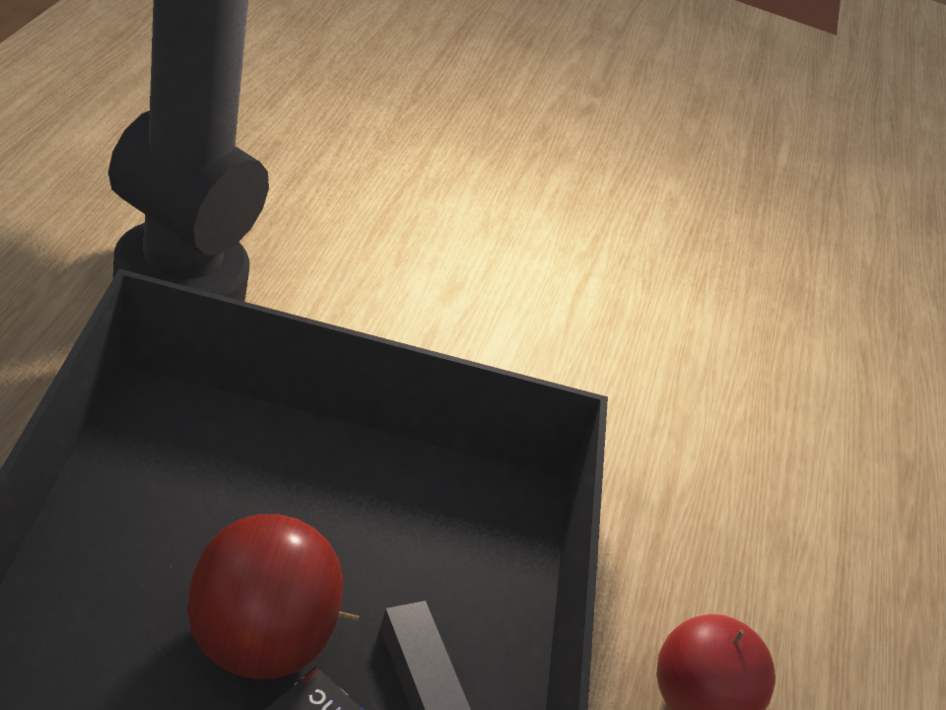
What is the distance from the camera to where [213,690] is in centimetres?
61.1

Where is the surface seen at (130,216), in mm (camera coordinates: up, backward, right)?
(99, -874, -246)

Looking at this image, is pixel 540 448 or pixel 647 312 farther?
pixel 647 312

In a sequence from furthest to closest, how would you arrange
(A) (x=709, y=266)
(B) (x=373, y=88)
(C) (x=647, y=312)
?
1. (B) (x=373, y=88)
2. (A) (x=709, y=266)
3. (C) (x=647, y=312)

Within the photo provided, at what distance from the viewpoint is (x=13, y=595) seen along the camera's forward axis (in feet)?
2.05

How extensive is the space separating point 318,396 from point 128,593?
6.90 inches

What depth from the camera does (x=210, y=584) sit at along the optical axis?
0.58 meters

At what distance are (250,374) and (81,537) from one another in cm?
14.8

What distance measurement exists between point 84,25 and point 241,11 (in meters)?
0.44

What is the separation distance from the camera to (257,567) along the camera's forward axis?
57.6 cm

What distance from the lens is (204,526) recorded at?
2.244ft

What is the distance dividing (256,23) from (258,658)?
27.93 inches

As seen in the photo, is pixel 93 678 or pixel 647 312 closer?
pixel 93 678

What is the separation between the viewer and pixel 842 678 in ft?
2.33

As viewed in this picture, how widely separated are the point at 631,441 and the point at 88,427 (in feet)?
1.15

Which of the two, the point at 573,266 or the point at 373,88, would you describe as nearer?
the point at 573,266

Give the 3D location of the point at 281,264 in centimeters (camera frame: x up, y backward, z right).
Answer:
(6.5, -87.2, -13.7)

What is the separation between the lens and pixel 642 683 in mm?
677

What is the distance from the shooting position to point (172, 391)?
0.75 m

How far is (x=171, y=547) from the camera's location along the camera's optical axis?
0.67 m

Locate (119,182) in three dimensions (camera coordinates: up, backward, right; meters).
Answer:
(0.106, -0.751, -0.218)

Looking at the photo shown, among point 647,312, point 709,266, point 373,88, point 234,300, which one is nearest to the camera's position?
point 234,300

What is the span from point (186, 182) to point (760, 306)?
0.47 meters
